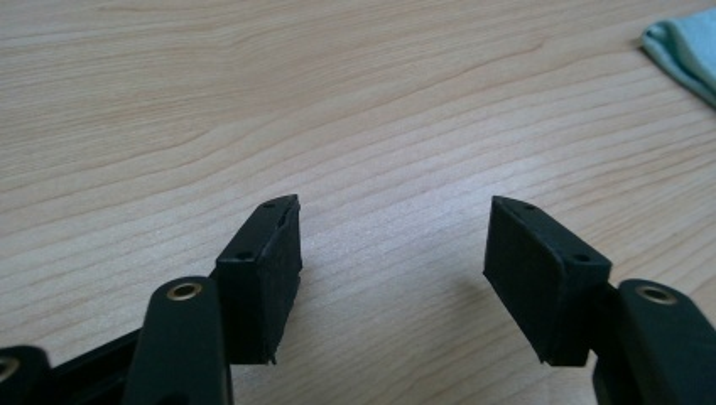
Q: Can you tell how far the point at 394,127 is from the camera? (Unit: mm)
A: approximately 144 mm
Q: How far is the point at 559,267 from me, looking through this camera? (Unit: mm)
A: approximately 67 mm
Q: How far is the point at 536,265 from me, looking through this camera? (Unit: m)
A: approximately 0.074 m
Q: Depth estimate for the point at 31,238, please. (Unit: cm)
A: approximately 11.3 cm
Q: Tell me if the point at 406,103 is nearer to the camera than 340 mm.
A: yes
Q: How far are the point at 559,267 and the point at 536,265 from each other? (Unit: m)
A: approximately 0.007 m
